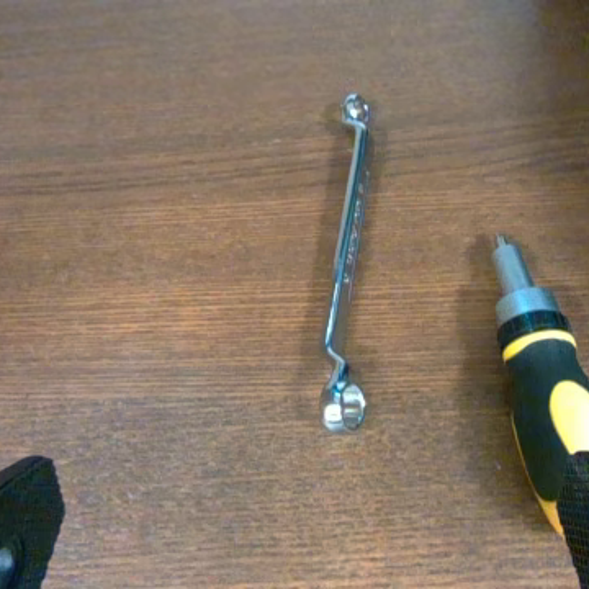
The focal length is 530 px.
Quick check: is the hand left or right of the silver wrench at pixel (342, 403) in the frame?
left

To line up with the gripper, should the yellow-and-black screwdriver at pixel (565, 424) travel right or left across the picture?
left

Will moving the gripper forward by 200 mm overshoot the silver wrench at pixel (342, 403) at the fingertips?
yes

